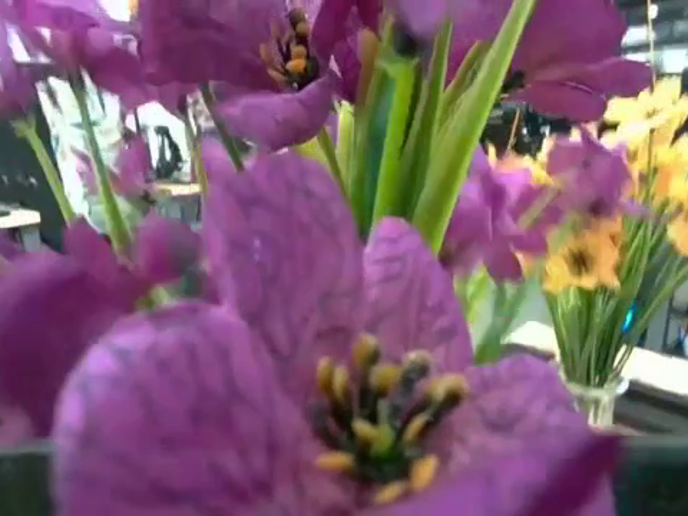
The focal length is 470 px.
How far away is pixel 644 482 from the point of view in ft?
0.12

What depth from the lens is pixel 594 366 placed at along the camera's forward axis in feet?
1.00

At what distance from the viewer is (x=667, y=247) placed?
28.0 centimetres

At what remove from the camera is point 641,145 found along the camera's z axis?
25.8cm

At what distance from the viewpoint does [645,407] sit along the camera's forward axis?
481 mm

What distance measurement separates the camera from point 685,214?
263mm

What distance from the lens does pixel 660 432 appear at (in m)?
0.45

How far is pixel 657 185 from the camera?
0.26 m

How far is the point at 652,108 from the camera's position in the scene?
25.2 centimetres

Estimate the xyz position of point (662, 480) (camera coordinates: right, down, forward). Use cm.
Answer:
(2.5, 1.7, 3.7)
